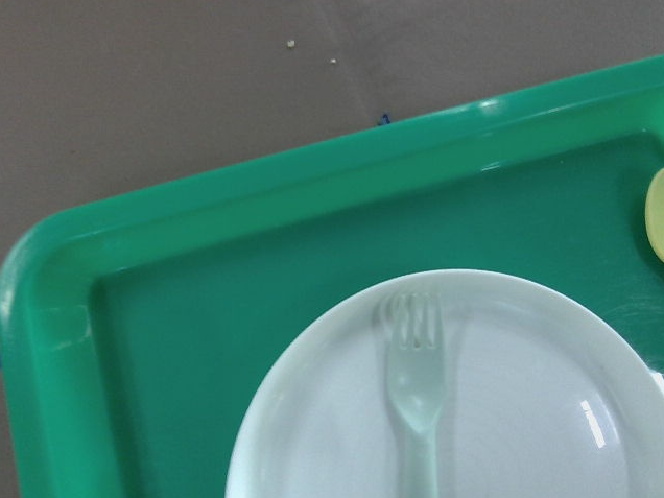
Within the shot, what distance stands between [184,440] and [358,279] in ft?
0.334

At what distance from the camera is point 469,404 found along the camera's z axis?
7.82 inches

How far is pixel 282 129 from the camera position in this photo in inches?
9.21

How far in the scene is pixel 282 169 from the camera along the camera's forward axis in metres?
0.196

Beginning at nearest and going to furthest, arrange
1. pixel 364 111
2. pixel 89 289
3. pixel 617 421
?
pixel 617 421 → pixel 89 289 → pixel 364 111

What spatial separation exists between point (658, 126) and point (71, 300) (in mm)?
273

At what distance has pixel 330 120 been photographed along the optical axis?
0.235 meters

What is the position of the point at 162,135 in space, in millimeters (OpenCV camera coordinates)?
(-82, -55, 234)

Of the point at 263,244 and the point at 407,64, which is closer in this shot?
the point at 263,244

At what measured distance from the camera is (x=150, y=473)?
206mm

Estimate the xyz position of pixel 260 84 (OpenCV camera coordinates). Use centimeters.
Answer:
(-3.5, -8.1, 23.8)

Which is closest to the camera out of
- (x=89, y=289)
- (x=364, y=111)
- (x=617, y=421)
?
(x=617, y=421)

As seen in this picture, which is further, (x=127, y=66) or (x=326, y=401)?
(x=127, y=66)

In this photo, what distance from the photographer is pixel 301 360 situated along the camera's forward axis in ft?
0.659

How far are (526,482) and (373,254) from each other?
0.112m

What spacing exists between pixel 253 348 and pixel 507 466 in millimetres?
116

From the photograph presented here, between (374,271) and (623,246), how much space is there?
0.361ft

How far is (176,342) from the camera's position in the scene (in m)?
0.213

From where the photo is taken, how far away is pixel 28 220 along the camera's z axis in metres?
0.229

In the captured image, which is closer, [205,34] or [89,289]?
[89,289]

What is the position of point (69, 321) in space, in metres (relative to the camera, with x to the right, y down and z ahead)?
(-0.114, 0.031, 0.209)

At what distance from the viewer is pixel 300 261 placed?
0.709 feet

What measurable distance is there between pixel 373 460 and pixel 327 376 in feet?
0.127
